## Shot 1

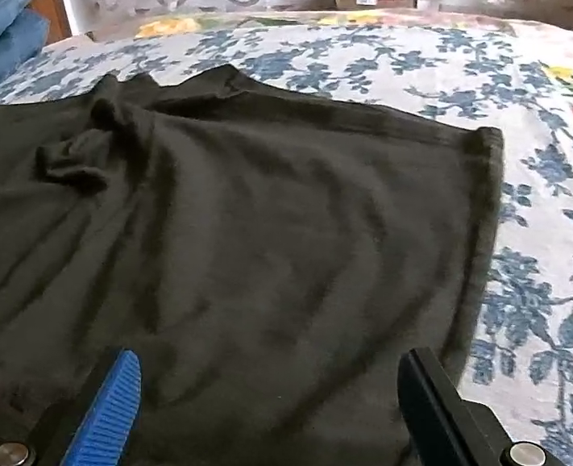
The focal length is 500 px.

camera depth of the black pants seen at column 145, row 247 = 7.9 inches
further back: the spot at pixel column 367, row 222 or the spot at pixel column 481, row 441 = the spot at pixel column 367, row 222
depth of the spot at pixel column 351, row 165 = 9.5 inches
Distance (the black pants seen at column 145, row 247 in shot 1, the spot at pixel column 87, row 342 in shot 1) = 1.9 inches
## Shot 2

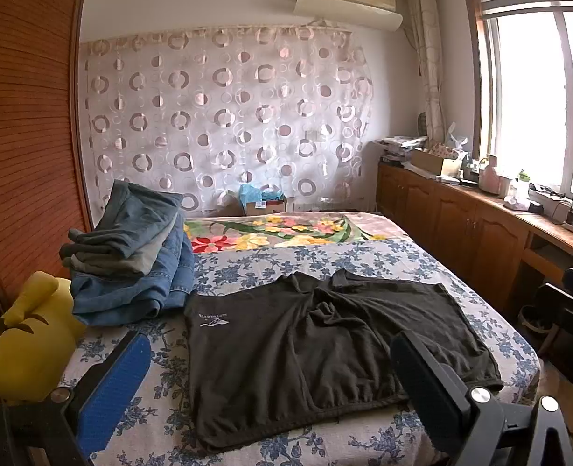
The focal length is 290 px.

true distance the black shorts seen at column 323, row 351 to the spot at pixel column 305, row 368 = 1.4 inches
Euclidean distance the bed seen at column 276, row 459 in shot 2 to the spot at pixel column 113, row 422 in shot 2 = 8.0 inches
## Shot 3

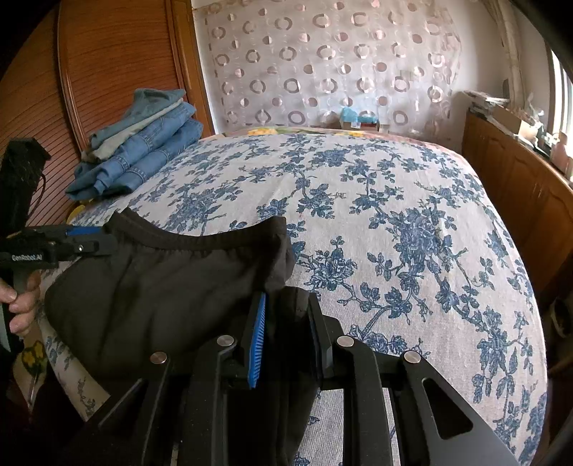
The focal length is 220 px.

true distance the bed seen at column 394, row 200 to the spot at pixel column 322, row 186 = 3.1 inches
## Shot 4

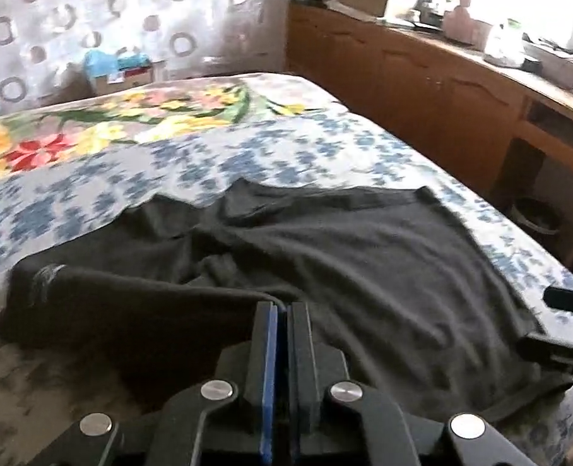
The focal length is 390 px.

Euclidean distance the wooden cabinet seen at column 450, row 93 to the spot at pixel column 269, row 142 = 47.4 inches
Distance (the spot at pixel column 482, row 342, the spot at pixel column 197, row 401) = 9.5 inches
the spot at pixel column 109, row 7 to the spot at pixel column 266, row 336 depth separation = 57.0 inches
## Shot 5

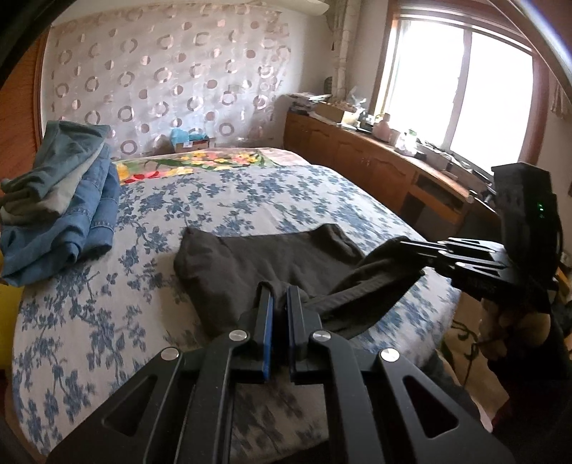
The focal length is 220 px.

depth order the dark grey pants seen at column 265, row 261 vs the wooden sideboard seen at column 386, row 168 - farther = the wooden sideboard
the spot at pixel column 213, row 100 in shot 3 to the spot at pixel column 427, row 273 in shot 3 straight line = 94.7 inches
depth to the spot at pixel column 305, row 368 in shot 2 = 12.2 inches
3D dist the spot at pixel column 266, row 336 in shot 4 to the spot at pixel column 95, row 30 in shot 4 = 80.0 inches
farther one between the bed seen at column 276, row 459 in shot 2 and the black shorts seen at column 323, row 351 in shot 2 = the black shorts
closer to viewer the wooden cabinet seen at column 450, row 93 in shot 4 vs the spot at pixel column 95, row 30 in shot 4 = the wooden cabinet seen at column 450, row 93 in shot 4
